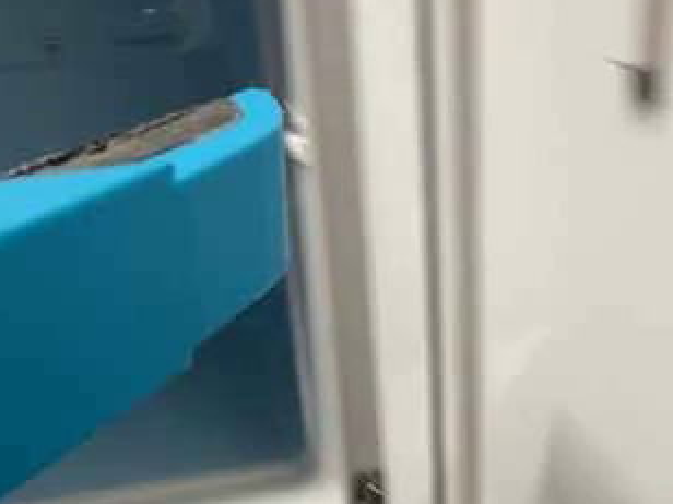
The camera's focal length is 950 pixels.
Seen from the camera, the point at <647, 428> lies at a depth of 21.3cm.
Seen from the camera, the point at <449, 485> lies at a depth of 27.6cm.
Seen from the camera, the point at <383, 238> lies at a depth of 27.2cm.
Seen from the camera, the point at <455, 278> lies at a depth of 24.8cm.
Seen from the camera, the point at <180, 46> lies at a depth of 45.6cm.
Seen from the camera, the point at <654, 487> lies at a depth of 21.6cm.
